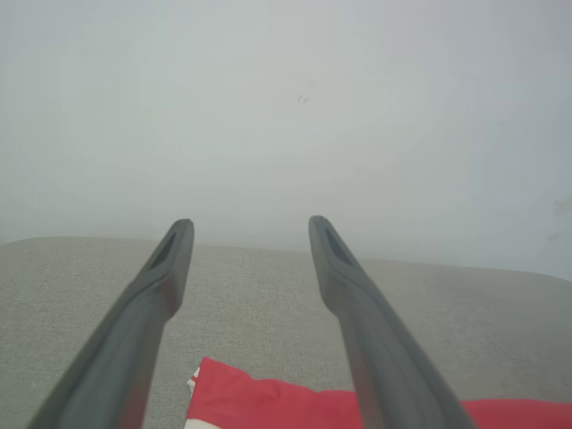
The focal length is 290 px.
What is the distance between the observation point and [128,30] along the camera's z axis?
1.576 feet

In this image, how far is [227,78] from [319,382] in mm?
509

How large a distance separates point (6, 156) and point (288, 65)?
60.1 centimetres

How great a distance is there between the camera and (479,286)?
528 millimetres

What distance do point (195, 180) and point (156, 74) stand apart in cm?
21.5

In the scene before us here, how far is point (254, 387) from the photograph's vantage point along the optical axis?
0.861ft

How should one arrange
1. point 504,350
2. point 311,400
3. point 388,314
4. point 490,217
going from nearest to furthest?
point 388,314 → point 311,400 → point 504,350 → point 490,217

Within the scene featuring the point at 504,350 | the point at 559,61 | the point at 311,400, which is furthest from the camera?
the point at 559,61

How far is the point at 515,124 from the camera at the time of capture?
2.166 feet

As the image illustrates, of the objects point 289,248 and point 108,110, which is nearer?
point 108,110

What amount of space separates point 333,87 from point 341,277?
22.19 inches

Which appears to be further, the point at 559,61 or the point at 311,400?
the point at 559,61

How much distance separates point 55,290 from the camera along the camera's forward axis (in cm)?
34.2

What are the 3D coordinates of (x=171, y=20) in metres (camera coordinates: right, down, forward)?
(-0.201, -0.342, 0.484)

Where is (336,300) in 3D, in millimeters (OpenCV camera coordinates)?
(13, 23, 81)

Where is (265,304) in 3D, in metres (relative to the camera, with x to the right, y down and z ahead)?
(-0.027, 0.116, 0.384)

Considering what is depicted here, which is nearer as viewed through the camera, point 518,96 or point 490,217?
point 518,96

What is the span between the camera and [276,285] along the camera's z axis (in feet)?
1.394

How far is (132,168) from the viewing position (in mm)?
586

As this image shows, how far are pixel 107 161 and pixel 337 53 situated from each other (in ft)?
1.655

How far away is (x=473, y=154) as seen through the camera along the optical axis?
0.676m

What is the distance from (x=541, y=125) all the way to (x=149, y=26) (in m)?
0.849

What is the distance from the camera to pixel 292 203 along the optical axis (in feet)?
2.171
